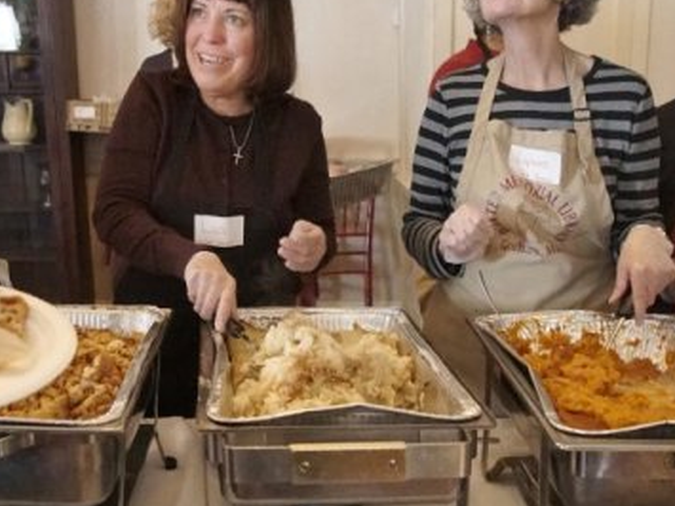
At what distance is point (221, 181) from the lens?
1.82 metres

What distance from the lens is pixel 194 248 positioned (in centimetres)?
162

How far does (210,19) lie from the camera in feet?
5.66

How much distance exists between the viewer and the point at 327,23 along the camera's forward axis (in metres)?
4.66

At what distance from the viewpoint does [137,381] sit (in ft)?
4.01

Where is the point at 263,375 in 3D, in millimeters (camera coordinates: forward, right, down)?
(1292, -120, 195)

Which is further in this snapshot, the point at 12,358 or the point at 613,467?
the point at 613,467

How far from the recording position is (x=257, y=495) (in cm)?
109

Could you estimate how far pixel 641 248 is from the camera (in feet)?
5.32

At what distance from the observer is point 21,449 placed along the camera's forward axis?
1.07m

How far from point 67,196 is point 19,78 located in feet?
2.26

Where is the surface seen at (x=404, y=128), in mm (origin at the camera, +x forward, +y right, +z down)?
(4370, 340, -656)

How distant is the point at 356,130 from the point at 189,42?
3.05m

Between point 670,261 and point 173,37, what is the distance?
1.16 m

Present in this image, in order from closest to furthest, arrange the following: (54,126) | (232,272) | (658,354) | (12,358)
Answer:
(12,358), (658,354), (232,272), (54,126)

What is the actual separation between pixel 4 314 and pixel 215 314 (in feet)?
1.69

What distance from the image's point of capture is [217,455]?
3.60 feet

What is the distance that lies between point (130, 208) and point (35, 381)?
98 centimetres

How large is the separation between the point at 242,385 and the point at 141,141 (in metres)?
0.74

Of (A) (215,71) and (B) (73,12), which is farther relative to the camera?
(B) (73,12)

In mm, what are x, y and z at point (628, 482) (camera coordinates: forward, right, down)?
(1112, 379, 302)

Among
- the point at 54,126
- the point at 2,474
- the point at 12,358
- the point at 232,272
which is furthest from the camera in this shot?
the point at 54,126
